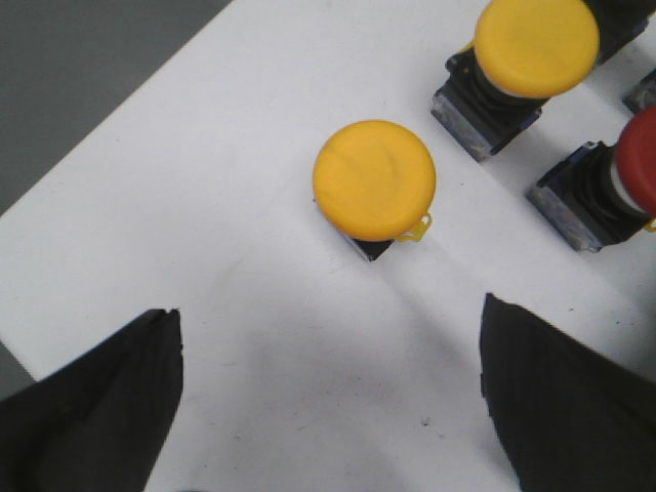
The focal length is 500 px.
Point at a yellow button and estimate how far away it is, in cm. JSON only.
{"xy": [536, 46], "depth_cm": 15.6}
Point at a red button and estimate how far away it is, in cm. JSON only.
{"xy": [637, 144], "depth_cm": 15.1}
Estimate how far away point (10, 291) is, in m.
0.225
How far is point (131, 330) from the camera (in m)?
0.094
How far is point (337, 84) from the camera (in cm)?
23.6
